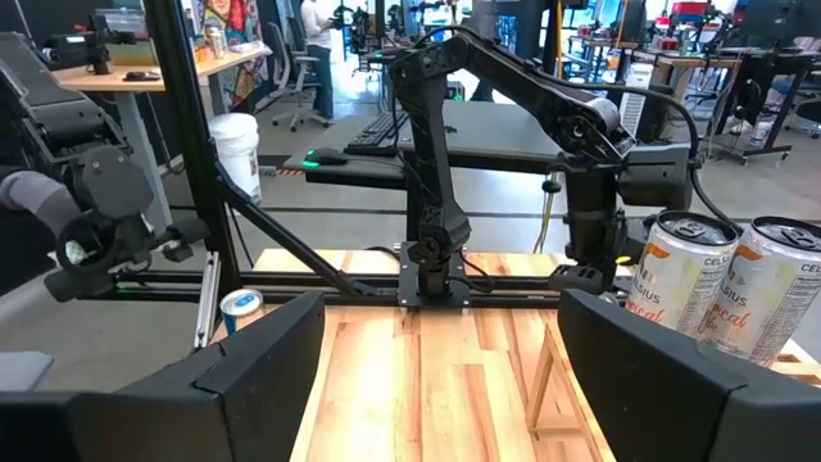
[INFO] the can at (690, 241) side-to-side offset: 208 millimeters to the right
[INFO] fingertip plane to the can at (690, 241): 198 millimeters
